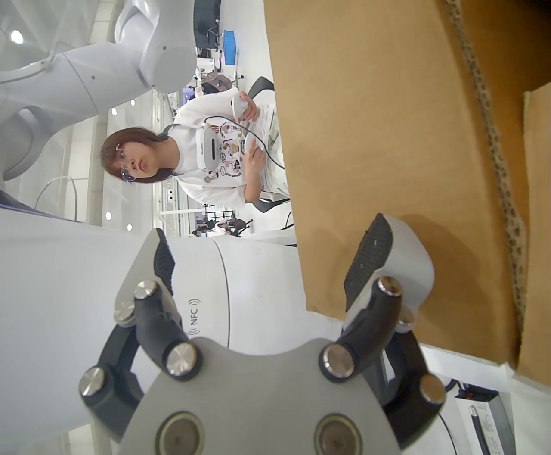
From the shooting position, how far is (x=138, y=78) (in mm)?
321

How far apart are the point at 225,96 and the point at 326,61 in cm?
71.5

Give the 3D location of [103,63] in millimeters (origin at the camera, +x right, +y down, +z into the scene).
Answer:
(-232, -230, 284)

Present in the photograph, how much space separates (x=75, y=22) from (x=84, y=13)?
0.321 m

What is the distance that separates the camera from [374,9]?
0.324ft

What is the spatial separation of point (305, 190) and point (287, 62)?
107mm

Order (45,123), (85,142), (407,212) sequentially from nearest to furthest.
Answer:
(407,212), (45,123), (85,142)

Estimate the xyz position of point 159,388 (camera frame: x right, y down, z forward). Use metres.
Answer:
(-0.026, 0.043, 0.051)

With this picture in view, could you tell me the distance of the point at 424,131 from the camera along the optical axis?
0.086 meters

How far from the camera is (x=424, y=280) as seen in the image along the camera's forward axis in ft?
0.235

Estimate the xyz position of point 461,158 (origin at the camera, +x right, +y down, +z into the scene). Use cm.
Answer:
(8.0, -2.5, 7.6)

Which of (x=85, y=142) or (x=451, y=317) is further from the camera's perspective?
(x=85, y=142)

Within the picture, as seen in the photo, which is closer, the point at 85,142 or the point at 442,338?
the point at 442,338

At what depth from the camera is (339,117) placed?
12.4cm

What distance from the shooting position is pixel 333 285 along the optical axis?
145 millimetres

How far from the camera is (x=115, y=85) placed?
306 mm

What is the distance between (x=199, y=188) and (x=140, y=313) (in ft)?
2.646

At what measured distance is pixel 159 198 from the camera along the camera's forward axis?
16.387 ft

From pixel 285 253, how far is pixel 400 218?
0.696 feet

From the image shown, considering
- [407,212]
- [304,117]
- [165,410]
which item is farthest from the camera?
[304,117]

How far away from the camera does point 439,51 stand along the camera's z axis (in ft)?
0.256

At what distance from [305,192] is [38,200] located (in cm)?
553.6
